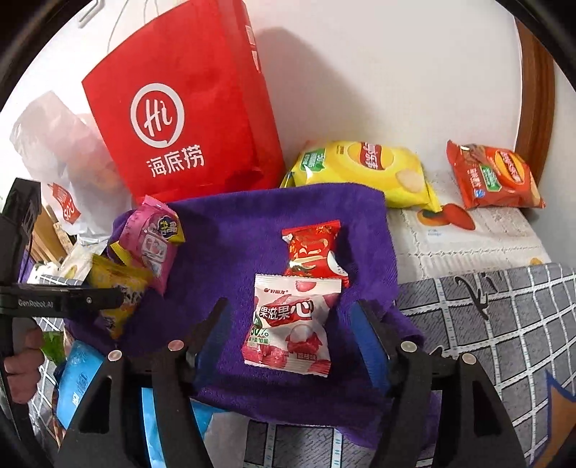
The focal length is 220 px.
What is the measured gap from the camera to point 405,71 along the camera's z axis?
0.682ft

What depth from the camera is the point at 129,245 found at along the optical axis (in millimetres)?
184

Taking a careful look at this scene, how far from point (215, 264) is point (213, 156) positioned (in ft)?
0.38

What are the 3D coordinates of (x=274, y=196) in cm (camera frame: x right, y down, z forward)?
(-1.9, -5.1, 23.4)

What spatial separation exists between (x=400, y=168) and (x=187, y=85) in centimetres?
25.5

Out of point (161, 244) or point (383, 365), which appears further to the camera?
point (161, 244)

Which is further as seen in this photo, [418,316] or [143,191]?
[143,191]

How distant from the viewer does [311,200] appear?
226mm

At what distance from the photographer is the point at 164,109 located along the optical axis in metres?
0.18

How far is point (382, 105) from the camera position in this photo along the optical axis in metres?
0.25

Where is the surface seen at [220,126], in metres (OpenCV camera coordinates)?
(-0.072, -0.119, 0.195)

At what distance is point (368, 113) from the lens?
0.871 ft

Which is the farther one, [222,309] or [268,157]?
[268,157]

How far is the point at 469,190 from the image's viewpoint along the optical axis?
8.63 inches

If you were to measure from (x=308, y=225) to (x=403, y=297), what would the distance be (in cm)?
10.4

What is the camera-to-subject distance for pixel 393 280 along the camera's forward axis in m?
0.12

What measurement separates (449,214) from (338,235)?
0.15 meters

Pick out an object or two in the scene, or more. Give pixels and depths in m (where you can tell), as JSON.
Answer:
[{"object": "orange-red snack bag", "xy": [493, 176]}, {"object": "worktop", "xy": [504, 324]}, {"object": "small red packet", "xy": [313, 248], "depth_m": 0.174}, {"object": "white lychee packet", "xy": [291, 320], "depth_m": 0.135}, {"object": "purple towel", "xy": [230, 230], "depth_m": 0.244}, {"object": "blue packet", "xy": [77, 377]}]
